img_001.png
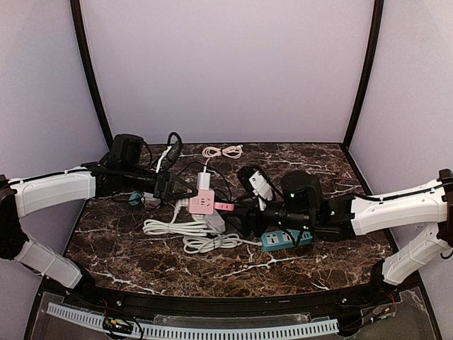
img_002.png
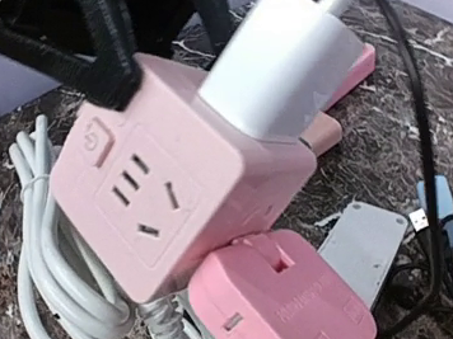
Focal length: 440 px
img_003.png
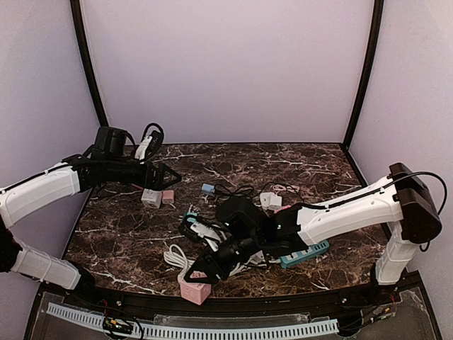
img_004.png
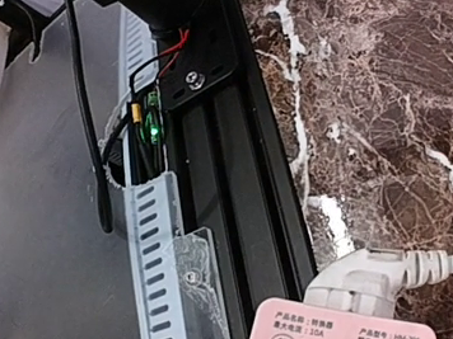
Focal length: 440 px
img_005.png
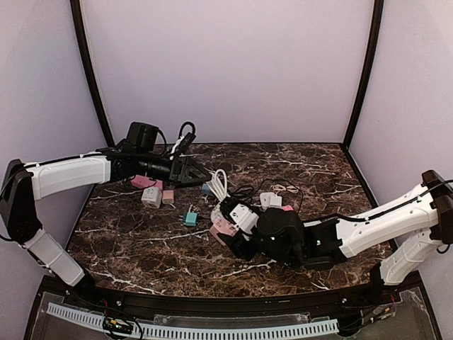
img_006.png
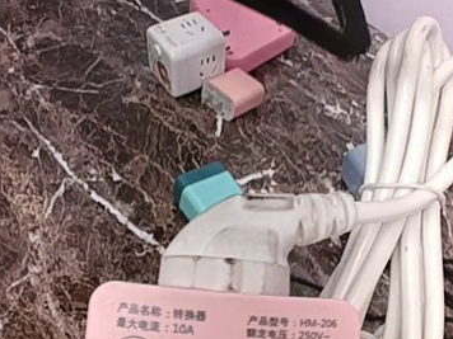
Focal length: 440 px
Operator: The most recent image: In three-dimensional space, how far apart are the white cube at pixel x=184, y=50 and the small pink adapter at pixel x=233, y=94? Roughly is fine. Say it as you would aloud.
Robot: sixty millimetres
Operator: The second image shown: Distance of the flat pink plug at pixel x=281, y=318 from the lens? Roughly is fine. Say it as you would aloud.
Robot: one hundred thirteen millimetres
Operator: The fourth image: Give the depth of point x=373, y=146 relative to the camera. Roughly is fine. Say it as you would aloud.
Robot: two hundred twenty-five millimetres
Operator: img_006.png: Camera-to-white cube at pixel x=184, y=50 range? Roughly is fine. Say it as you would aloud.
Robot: three hundred seventy-three millimetres
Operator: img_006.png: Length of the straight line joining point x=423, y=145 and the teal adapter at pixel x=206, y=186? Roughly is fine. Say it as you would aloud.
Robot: one hundred eighty-nine millimetres
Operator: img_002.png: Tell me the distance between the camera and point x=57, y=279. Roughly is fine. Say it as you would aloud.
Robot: one hundred fifty-three millimetres
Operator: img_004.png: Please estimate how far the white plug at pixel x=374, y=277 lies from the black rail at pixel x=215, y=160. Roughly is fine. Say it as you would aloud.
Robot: one hundred sixty-four millimetres
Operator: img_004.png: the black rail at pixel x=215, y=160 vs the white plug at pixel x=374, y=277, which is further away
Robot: the black rail
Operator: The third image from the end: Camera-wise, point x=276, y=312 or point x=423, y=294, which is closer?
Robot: point x=276, y=312
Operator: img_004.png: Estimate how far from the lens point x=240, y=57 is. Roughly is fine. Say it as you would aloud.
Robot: three hundred one millimetres
